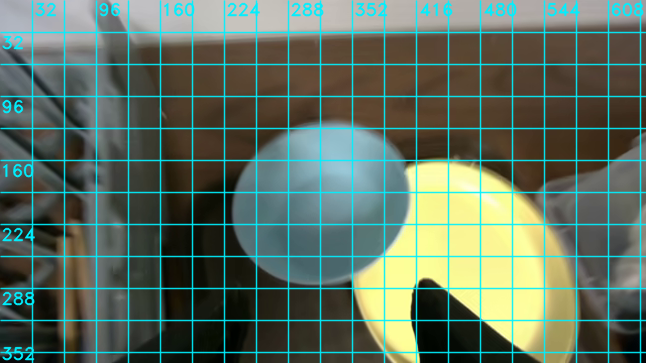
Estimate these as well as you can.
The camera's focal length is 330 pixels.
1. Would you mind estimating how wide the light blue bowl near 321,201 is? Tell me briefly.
0.122 meters, roughly.
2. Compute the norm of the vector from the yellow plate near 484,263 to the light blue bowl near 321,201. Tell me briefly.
Estimated: 0.149 meters.
